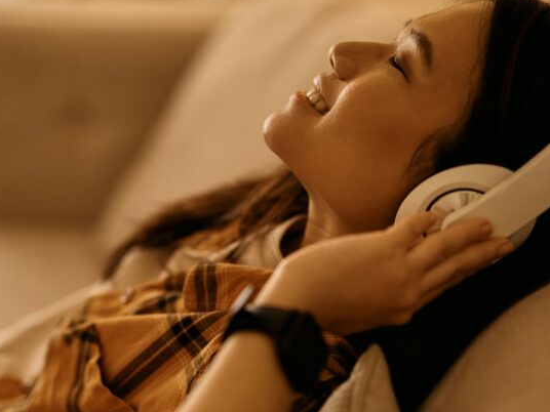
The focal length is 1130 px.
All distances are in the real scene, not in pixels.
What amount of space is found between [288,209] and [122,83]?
2.89 ft

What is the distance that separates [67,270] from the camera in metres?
1.82

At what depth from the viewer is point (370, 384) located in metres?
0.79

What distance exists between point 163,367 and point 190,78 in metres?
0.97

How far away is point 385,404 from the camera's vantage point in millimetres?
780

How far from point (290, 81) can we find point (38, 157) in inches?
22.3

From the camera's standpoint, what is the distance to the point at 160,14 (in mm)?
2016

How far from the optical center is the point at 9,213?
2026 millimetres

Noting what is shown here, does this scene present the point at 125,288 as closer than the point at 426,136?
No

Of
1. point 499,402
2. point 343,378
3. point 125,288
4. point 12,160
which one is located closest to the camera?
point 499,402

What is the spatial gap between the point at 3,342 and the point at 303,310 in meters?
0.62

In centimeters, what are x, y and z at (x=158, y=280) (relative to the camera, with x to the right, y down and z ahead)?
(-12, 8, 116)

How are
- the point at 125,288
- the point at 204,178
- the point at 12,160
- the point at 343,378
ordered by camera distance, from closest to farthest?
the point at 343,378 → the point at 125,288 → the point at 204,178 → the point at 12,160

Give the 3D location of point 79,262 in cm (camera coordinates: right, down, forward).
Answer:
(-32, 9, 185)

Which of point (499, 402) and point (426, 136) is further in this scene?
point (426, 136)

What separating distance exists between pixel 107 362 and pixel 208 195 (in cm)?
34

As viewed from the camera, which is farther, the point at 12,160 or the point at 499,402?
the point at 12,160

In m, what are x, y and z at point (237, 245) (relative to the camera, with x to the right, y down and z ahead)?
(-0.04, 0.04, 1.13)

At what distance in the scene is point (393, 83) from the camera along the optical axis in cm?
95

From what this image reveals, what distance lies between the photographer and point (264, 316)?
758 mm

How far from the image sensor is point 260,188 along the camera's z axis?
122 centimetres

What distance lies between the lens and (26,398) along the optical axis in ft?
3.79

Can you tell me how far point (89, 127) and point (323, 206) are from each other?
1.04 meters
